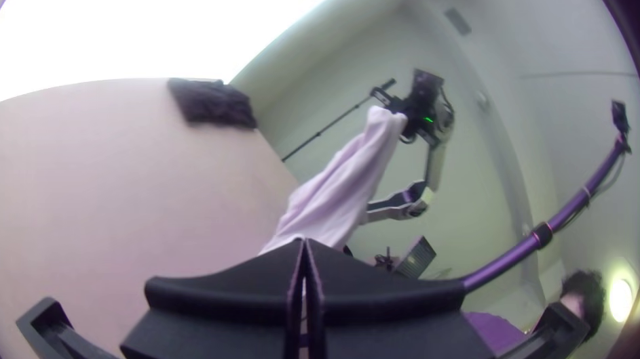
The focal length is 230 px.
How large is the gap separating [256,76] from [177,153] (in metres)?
1.04

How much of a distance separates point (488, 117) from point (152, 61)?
2254 mm

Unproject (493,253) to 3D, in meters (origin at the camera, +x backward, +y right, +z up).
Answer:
(-2.019, 1.991, -0.818)

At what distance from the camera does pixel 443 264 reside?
85.99 inches

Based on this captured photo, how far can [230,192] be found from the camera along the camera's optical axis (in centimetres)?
58.4

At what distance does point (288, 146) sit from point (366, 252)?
130.3cm

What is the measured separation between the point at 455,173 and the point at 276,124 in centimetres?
171.7

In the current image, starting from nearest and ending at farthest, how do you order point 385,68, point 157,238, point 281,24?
point 157,238 → point 281,24 → point 385,68

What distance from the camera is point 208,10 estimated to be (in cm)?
56.9

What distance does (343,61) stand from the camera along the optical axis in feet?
5.90

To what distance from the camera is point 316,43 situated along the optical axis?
4.738ft

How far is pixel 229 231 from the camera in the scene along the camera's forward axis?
508mm

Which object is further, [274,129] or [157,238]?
[274,129]

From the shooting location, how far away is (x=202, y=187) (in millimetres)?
510

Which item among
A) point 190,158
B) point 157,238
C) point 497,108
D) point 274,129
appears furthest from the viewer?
point 274,129

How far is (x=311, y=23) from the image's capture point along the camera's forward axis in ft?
3.79

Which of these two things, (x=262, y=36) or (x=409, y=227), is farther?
(x=409, y=227)

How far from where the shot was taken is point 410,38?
5.319ft

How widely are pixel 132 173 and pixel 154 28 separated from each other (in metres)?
0.48

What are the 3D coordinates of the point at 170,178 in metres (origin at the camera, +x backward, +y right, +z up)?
(-0.441, -0.327, 0.004)

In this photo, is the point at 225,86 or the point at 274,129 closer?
the point at 225,86

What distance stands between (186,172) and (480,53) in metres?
1.97

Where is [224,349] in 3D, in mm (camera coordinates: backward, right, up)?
(-33, -18, -33)
